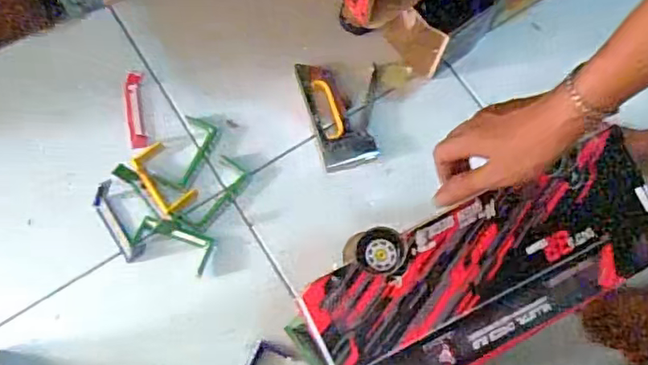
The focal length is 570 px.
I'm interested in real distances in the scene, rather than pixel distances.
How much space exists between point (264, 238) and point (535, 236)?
389mm

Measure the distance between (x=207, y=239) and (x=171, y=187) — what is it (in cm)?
9.5

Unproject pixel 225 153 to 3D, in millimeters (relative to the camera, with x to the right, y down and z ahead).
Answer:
(-144, -42, 830)

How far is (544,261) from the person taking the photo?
1.746 ft

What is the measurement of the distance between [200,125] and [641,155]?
61.5 cm

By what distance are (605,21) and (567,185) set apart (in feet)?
1.899

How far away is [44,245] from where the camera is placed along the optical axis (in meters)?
0.815

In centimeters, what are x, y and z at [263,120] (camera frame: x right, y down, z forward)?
(-9.1, -9.2, 85.4)

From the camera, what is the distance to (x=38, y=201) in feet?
2.670

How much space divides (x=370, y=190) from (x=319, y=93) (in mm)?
164

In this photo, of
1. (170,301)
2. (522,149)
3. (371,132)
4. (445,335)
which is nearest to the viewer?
(522,149)

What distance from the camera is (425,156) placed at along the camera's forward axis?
837mm

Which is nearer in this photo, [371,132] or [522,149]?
[522,149]

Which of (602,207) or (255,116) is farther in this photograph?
(255,116)

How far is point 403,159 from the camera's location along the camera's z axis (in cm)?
83.3

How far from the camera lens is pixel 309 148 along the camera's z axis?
0.833 metres

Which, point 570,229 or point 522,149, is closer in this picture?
point 522,149

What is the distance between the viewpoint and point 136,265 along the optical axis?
0.771 m

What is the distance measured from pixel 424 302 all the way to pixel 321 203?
1.079ft

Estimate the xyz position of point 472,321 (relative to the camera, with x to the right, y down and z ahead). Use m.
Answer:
(0.135, 0.127, 0.518)

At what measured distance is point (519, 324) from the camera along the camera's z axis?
0.521 m

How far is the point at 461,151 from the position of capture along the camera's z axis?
497 millimetres

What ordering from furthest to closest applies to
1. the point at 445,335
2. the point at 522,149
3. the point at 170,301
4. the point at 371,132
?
the point at 371,132
the point at 170,301
the point at 445,335
the point at 522,149
